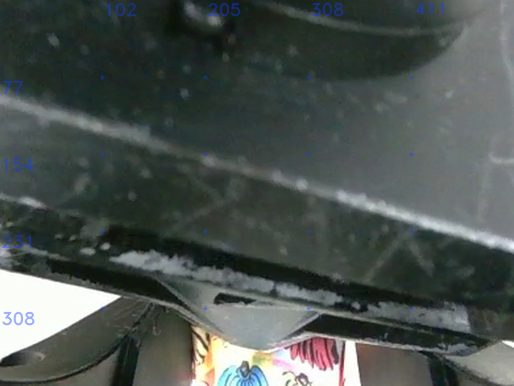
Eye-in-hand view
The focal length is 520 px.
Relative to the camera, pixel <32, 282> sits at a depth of 160 mm.
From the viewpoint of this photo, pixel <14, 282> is 160 mm away.
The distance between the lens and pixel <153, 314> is 99 mm.
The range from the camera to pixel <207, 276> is 51 mm.
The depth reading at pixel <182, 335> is 123 mm.
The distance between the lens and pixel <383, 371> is 102 mm.
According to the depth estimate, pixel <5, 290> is 161 mm from the camera.
